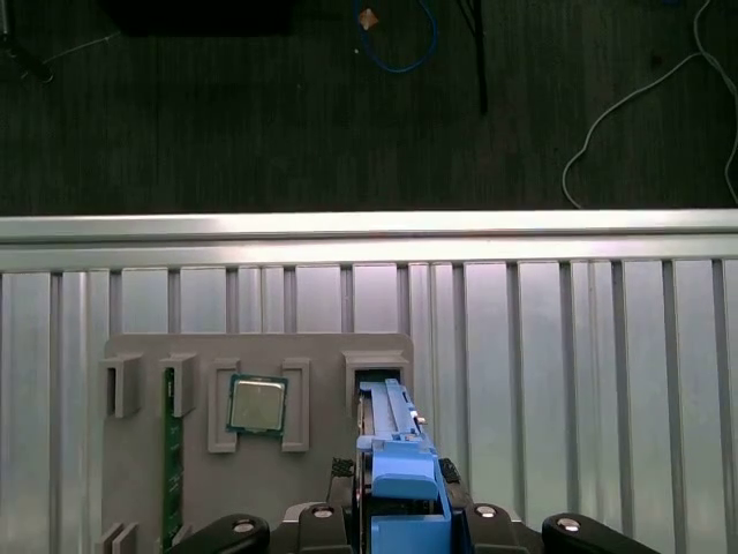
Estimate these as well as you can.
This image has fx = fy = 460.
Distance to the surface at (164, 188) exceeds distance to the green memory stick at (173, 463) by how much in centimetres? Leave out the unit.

82.6

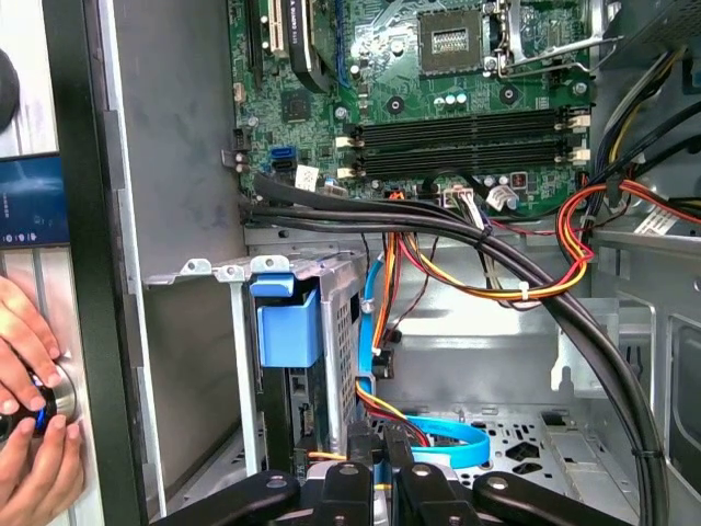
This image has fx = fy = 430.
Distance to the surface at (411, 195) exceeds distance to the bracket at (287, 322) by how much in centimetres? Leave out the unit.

12.0

